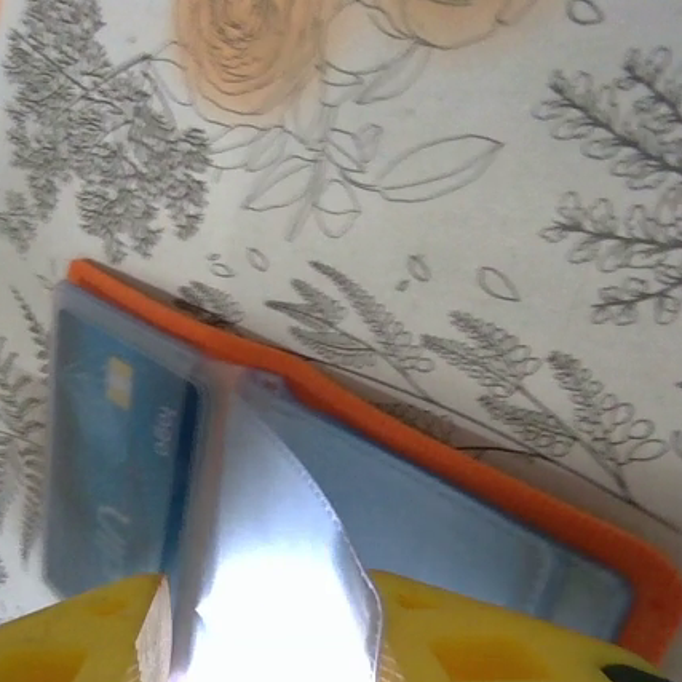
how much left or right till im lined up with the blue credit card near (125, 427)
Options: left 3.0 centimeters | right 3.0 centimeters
left 3.0 centimeters
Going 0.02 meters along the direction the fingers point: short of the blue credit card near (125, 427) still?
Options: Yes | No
Yes
